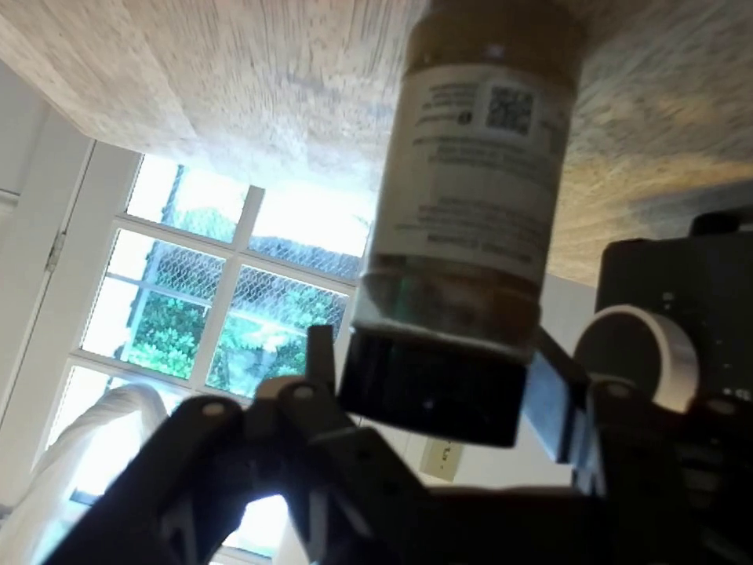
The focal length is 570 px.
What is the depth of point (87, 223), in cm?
180.6
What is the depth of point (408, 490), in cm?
8.6
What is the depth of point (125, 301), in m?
1.90
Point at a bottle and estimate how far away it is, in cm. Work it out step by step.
Location: (448, 295)
Opposite edges: (380, 196), (550, 230)
Apparent size = √((550 − 380)² + (230 − 196)²) = 173 px
True size ≈ 4.0 cm
Depth = focal length × true size ÷ apparent size = 570 × 4.0 ÷ 173 = 13.2 cm
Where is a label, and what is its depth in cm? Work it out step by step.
Location: (476, 150)
Opposite edges: (457, 260), (492, 65)
Apparent size = √((492 − 457)² + (260 − 65)²) = 198 px
True size ≈ 4.6 cm
Depth = focal length × true size ÷ apparent size = 570 × 4.6 ÷ 198 = 13.2 cm
